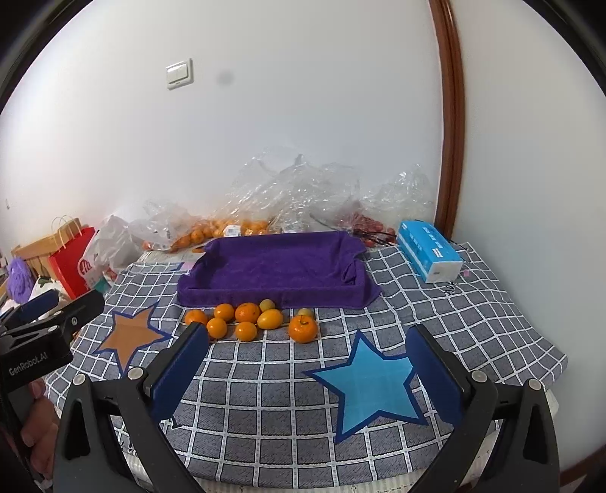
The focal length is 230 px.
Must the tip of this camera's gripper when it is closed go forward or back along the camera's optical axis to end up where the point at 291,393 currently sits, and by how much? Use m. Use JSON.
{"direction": "forward", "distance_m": 0.132}

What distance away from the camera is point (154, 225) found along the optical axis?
1.600 feet

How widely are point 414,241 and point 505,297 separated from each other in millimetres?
263

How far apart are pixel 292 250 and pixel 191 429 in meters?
0.435

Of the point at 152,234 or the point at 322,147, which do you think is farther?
the point at 322,147

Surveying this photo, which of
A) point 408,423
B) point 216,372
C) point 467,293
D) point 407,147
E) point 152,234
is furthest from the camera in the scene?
point 407,147

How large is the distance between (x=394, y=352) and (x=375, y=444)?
0.140 metres

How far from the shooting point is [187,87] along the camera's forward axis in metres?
0.477

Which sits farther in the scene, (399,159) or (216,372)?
(399,159)

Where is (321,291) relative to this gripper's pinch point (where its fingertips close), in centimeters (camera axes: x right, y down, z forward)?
(2.3, 2.0, 26.2)

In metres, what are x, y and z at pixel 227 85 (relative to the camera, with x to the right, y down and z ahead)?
(-0.221, -0.480, 0.491)

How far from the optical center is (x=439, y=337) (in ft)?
1.018

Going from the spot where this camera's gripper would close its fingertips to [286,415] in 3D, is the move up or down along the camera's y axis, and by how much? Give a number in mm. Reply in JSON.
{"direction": "down", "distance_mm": 156}

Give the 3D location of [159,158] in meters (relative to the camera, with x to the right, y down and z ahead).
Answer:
(-0.472, -0.318, 0.586)

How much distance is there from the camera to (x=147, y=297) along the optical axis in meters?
0.437

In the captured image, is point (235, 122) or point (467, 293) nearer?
point (467, 293)

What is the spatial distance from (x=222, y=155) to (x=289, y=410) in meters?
0.644

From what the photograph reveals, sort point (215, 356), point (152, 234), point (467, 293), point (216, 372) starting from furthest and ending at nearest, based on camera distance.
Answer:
point (152, 234)
point (467, 293)
point (215, 356)
point (216, 372)

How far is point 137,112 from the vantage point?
1.604 ft

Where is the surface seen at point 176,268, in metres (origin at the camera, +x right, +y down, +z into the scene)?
(-0.329, 0.025, 0.523)

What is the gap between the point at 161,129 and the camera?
0.537m

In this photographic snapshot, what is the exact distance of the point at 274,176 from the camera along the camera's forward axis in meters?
0.599

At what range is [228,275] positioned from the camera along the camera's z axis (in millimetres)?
490

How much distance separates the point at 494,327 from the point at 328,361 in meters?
0.296

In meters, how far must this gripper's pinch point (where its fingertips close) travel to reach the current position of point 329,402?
0.189

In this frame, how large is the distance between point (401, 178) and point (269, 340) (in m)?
0.511

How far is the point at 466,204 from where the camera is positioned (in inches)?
22.67
